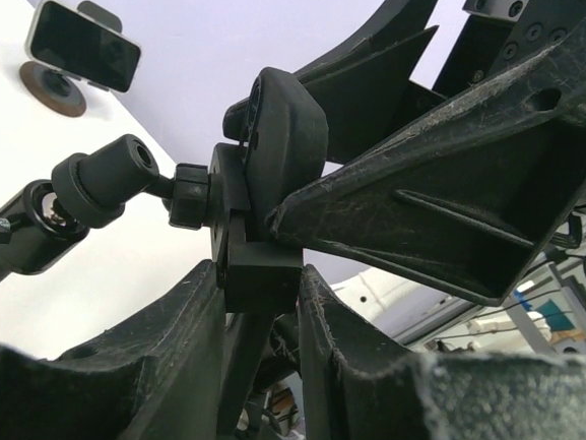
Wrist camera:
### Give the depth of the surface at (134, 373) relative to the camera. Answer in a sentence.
The surface at (134, 373) lies at roughly 58mm from the camera.

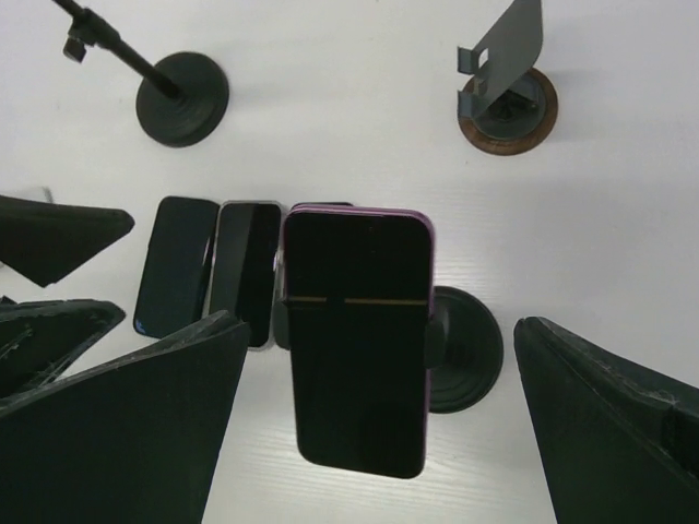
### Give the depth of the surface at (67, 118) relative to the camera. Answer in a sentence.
The surface at (67, 118) lies at roughly 601mm from the camera.

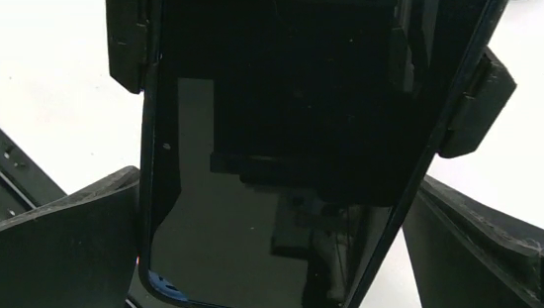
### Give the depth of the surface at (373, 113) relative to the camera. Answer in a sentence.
The surface at (373, 113) lies at roughly 101mm from the camera.

